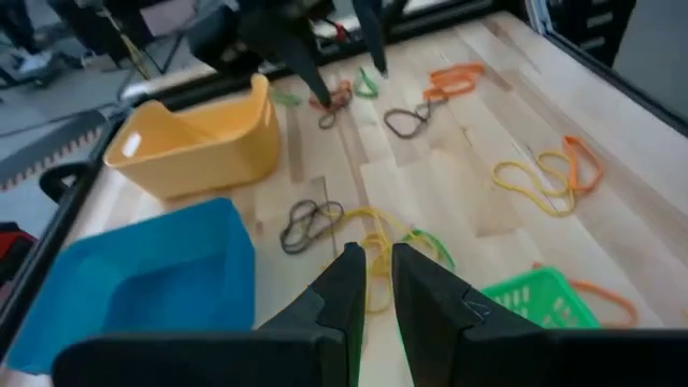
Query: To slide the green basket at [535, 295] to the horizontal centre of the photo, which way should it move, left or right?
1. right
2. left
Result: 2
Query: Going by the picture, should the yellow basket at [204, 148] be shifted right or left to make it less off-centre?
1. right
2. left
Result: 1
